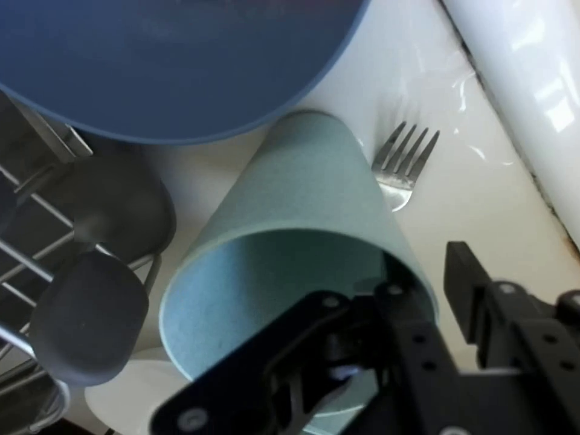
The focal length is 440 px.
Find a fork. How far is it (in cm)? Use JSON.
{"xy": [396, 168], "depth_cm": 24.8}
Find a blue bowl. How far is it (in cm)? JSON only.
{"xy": [154, 71], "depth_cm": 18.9}
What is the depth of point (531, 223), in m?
0.274
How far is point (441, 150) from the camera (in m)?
0.245
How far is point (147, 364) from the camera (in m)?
0.335
